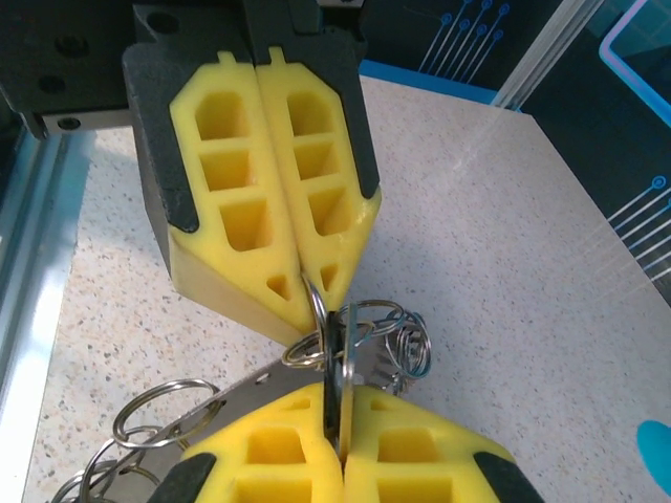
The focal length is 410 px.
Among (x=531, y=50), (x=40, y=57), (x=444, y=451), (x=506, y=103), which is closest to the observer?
(x=444, y=451)

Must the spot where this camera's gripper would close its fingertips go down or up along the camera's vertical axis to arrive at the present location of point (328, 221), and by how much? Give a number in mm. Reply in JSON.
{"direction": "up", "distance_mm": 43}

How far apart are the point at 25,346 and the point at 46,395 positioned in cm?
3.9

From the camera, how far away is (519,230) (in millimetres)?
537

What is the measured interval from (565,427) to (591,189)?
1.463 feet

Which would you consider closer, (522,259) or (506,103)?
(522,259)

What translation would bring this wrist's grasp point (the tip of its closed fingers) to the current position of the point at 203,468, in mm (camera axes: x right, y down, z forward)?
(-21, -4, -34)

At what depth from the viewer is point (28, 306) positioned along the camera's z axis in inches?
11.15

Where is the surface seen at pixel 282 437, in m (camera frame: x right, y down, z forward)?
(-0.010, 0.032, 0.072)

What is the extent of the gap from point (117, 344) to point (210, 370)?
0.07 metres

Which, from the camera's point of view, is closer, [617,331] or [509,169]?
[617,331]

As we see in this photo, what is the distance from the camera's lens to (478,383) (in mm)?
370

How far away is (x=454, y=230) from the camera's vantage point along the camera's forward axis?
49.0 cm

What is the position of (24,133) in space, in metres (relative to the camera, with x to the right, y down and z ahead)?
(-0.273, -0.107, 0.354)

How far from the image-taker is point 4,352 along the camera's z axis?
0.852ft

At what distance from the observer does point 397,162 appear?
1.747 feet

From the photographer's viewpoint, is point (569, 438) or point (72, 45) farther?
point (569, 438)

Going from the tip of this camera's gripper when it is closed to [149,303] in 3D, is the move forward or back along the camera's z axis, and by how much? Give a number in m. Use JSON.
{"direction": "forward", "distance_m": 0.216}

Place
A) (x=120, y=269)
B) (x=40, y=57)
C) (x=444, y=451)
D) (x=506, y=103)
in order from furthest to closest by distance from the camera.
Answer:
(x=506, y=103)
(x=120, y=269)
(x=40, y=57)
(x=444, y=451)

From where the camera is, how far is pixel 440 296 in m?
0.42

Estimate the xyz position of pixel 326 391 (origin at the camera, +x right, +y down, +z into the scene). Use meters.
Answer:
(-0.002, 0.026, 0.080)

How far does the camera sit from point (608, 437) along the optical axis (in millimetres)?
383

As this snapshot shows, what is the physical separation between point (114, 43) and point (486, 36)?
0.77 metres

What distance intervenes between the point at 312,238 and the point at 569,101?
2.588 ft

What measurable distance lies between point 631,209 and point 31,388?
73.9 cm

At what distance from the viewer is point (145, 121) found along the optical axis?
3.13 inches

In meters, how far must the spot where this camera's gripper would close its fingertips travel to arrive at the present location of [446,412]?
0.28
